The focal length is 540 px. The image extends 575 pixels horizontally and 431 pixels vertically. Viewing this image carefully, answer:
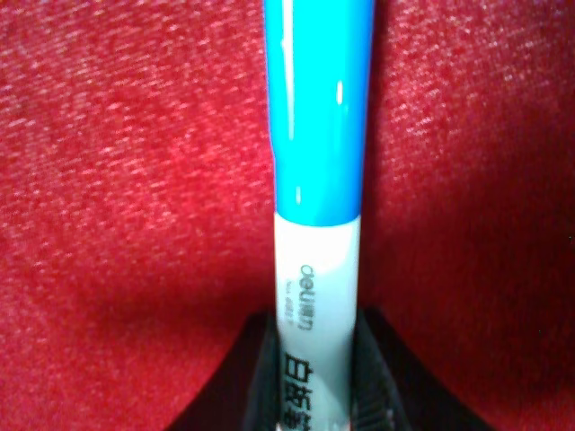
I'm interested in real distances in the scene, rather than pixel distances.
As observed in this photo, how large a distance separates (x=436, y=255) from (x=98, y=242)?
0.224ft

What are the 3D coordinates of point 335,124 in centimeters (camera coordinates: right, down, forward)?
(0.7, -1.4, 8.3)

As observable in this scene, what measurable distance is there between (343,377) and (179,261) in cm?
4.2

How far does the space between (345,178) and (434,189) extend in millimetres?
25

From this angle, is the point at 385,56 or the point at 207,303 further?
the point at 207,303

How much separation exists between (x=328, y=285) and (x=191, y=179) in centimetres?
3.3

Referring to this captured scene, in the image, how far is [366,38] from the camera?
8.1cm

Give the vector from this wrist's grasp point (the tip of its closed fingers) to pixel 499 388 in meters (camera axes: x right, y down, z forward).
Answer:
(0.044, 0.008, 0.001)

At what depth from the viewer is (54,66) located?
9.6cm

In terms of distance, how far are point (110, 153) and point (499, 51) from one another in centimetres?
7.2

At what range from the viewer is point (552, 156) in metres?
0.101

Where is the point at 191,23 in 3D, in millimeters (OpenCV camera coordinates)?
(-17, -33, 93)

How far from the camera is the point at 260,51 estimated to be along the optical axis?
0.310 ft

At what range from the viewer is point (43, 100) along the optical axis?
99 millimetres

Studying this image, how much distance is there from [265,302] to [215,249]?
16 mm

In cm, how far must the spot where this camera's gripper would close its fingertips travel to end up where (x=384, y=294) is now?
2.3

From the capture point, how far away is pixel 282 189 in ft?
0.298

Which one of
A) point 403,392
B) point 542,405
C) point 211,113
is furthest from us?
point 542,405

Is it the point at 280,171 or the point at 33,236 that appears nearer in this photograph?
the point at 280,171

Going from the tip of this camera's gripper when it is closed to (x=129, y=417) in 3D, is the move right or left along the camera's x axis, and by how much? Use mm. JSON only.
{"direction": "left", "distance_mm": 42}

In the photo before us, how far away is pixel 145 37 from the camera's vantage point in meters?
0.094

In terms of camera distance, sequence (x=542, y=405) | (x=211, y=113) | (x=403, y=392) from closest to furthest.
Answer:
(x=403, y=392) → (x=211, y=113) → (x=542, y=405)

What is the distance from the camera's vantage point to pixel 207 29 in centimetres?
9.3

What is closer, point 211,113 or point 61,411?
point 211,113

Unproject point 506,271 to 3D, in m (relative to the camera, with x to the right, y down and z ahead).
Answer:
(0.043, 0.011, 0.112)

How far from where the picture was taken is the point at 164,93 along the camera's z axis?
3.84 inches
